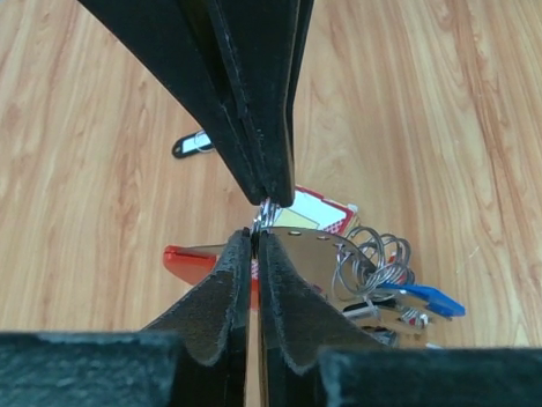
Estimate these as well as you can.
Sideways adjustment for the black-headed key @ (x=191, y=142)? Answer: 62 millimeters to the left or so.
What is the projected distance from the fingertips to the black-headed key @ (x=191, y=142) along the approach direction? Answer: Approximately 229 millimeters.
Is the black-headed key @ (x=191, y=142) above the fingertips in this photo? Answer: Yes.
